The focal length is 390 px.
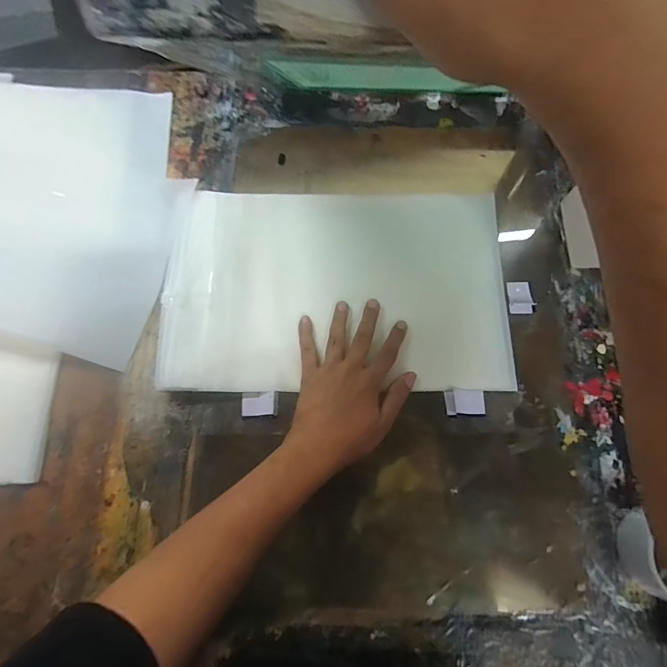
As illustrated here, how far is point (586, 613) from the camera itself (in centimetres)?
38.0

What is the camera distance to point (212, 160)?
52.6 cm

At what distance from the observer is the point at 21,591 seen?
38.6 centimetres

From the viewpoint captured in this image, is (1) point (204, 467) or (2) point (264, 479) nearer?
(2) point (264, 479)

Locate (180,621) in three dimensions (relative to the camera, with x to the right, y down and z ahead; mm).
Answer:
(-116, 220, 301)

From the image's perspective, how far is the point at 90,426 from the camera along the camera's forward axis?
0.425 meters

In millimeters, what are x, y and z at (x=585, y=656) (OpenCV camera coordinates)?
(237, 304, 370)

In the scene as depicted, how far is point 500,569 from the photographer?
0.393m

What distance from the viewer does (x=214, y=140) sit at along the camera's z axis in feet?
1.754

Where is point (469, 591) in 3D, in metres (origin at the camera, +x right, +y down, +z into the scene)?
(0.133, 0.252, 0.385)

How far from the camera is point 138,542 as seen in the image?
398 millimetres

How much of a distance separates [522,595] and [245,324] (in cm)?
39.6

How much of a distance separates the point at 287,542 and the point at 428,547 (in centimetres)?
21.6

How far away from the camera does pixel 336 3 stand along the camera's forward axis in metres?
0.133

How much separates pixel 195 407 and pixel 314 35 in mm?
379

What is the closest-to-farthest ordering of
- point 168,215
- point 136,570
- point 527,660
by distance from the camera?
1. point 136,570
2. point 527,660
3. point 168,215

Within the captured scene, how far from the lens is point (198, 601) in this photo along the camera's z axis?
31.2 cm

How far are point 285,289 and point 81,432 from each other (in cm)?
27.1

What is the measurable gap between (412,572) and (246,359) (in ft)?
1.042

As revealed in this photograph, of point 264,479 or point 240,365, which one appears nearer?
point 264,479

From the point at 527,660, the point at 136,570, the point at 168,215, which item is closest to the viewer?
the point at 136,570

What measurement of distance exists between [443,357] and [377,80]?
11.48 inches

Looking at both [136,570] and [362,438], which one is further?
[362,438]
